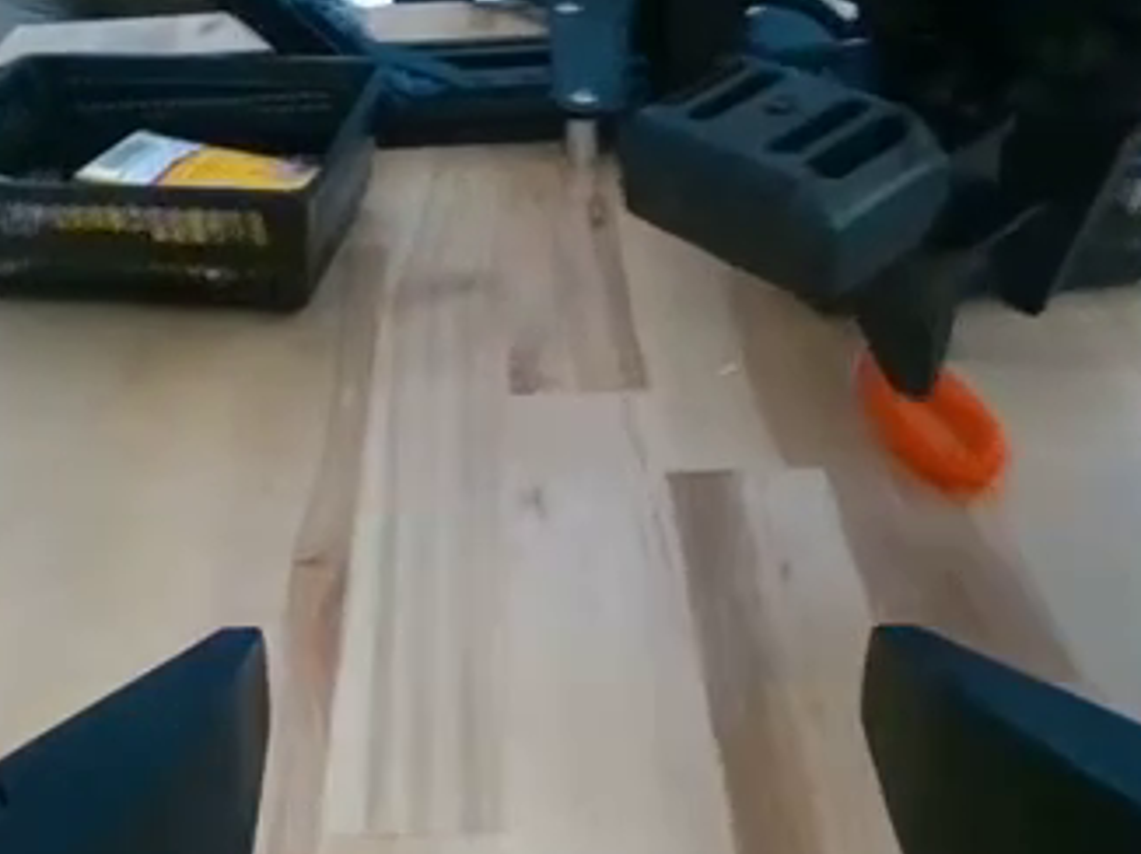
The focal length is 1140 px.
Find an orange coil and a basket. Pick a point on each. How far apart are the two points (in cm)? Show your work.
Orange coil: pixel (936, 432), depth ≈ 32.4 cm
Basket: pixel (43, 232), depth ≈ 38.5 cm
Gap in the image plane ≈ 28.7 cm
Depth gap = 38.5 - 32.4 = 6.1 cm
Distance = sqrt(gap in the image plane^2 + depth gap^2) = sqrt(28.7^2 + 6.1^2) = 29.3 cm
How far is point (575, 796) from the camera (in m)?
0.247
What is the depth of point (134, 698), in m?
0.087
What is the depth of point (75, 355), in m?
0.386
